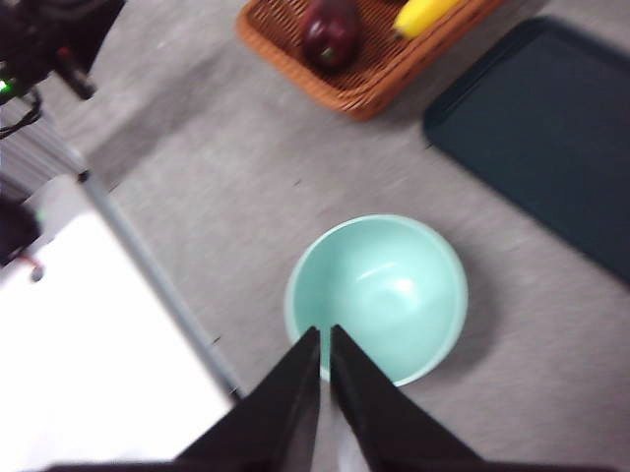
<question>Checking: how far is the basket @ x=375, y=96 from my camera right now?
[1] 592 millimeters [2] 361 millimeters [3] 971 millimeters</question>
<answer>[2]</answer>
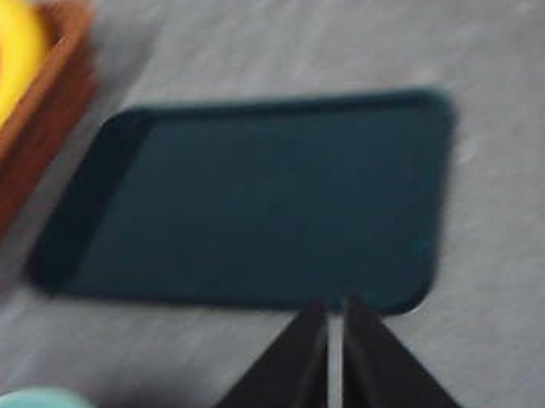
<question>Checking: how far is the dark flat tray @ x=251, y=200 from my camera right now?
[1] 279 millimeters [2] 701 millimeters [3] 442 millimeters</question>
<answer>[3]</answer>
